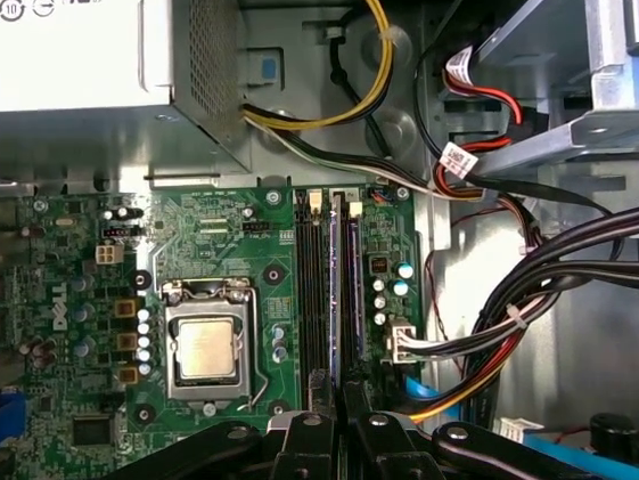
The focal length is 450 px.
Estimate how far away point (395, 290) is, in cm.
24.4
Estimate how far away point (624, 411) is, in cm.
26.7
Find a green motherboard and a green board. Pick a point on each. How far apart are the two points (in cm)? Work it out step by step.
Green motherboard: at (120, 274), depth ≈ 25.3 cm
Green board: at (193, 237), depth ≈ 25.4 cm
Gap in the image plane ≈ 4.6 cm
Depth gap = 25.4 − 25.3 = 0.1 cm
Straight-line distance = √(gap in the image plane² + depth gap²) = √(4.6² + 0.1²) = 4.6 cm
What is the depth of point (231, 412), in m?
0.25
